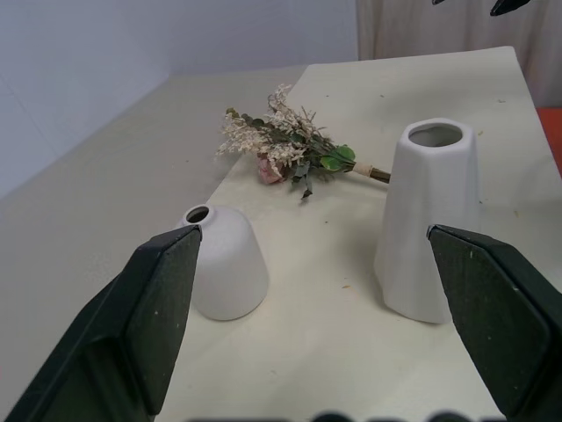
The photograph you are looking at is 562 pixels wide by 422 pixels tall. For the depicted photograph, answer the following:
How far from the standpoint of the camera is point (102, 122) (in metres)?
0.73

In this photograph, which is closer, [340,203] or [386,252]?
[386,252]

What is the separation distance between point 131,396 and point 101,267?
1.159 ft

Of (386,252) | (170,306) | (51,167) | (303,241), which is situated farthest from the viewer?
(51,167)

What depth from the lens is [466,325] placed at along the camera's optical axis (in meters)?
0.08

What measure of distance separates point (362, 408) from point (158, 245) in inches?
8.02

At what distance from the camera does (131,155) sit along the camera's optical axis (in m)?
0.58

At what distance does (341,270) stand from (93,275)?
261 mm

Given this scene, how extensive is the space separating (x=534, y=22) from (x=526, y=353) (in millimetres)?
1578

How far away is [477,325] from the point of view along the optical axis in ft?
0.26

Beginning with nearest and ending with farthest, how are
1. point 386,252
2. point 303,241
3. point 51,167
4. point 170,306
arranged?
point 170,306, point 386,252, point 303,241, point 51,167

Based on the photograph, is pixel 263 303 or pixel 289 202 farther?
pixel 289 202

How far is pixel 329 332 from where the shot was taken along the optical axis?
26.8 centimetres

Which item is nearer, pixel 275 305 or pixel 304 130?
pixel 275 305

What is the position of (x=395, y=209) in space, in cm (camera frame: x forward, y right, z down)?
(22.0, 7.3, -0.2)

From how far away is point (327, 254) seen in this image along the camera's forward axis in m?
0.33

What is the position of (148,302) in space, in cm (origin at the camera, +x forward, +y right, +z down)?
(6.6, -2.5, 1.7)

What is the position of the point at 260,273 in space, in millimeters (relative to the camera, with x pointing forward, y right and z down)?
(295, -17, 52)

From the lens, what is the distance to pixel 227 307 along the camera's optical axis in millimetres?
283

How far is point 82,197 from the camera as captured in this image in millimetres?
500

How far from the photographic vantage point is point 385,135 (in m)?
0.46

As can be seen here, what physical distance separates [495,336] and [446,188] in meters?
0.14

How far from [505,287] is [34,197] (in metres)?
0.63
